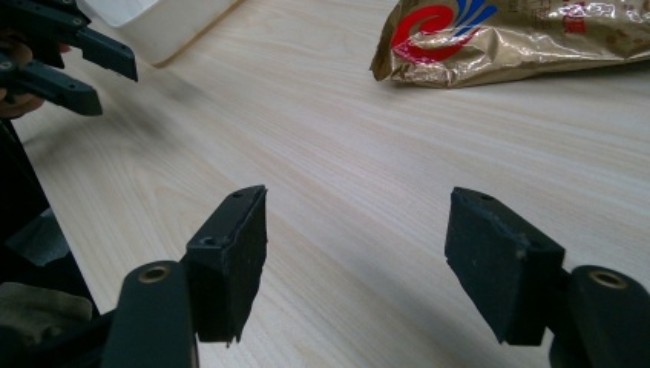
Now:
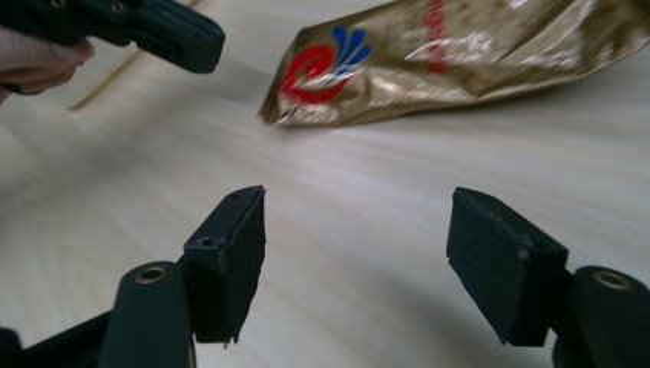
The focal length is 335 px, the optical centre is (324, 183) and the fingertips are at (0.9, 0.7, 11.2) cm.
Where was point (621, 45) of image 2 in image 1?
out of view
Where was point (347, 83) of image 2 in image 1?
[468, 43]
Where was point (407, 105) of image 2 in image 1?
[538, 65]
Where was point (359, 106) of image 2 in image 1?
[481, 66]
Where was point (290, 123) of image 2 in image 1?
[400, 81]
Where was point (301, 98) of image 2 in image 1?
[413, 58]
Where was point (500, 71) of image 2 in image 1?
out of view
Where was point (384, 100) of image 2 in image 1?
[511, 60]
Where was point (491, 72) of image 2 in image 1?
[640, 33]
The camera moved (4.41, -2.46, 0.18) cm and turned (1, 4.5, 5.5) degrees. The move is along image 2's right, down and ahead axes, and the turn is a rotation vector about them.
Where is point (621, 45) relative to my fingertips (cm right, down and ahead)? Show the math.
Match in image 1: out of view, so can't triangulate
Depth by eye ~ 13.7 cm
Right of the camera ~ 12.3 cm
Down from the camera ~ -5.7 cm
Offset = (right, down, depth) - fingertips = (12.3, -5.7, 13.7) - (0.9, 0.7, 11.2) = (11.4, -6.4, 2.5) cm
Would the fingertips close on that exact spot? no
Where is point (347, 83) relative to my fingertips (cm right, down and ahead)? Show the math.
Match in image 1: (468, 43)
Lens distortion: small
With the camera's turn undone = (468, 43) rotated by (-1, -4.5, -5.5) degrees = (424, 42)
Parallax in x = 424 - 347 = 77 px
Pixels from centre = 424 - 324 = 100 px
Depth = (focal length * move right - pixels from centre * move ahead) / parallax = (335 * 4.41 - 100 * 0.18) / 77 = (1477.35 - 18) / 77 = 1459.35 / 77 = 19.0 cm
Right of the camera = (x - centre x) * depth / focal length = (347 - 324) * 19.0 / 335 = 1.3 cm
Down from the camera = (y - centre y) * depth / focal length = (83 - 183) * 19.0 / 335 = -5.7 cm
Offset = (right, down, depth) - fingertips = (1.3, -5.7, 19.0) - (0.9, 0.7, 11.2) = (0.4, -6.4, 7.8) cm
Would the fingertips close on that exact spot? no
